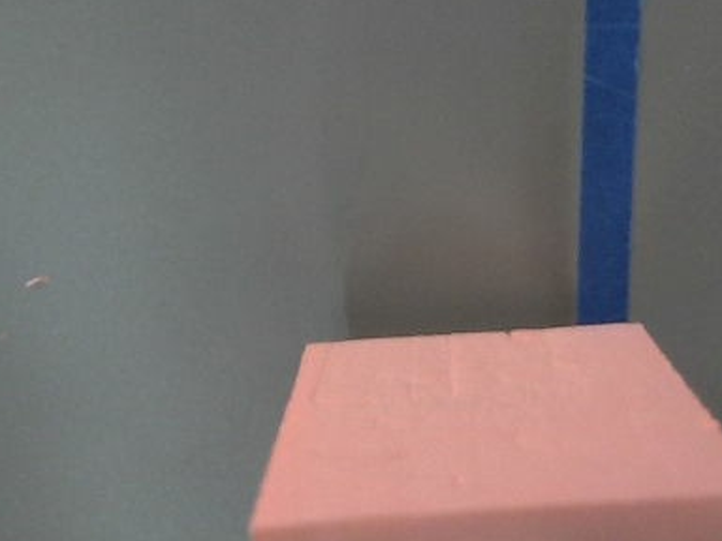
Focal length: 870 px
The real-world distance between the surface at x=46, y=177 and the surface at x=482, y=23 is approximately 0.09 m.
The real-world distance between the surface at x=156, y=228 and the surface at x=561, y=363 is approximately 0.08 m.
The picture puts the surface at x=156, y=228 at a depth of 0.17 m.
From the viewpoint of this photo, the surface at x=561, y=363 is 0.14 m away.
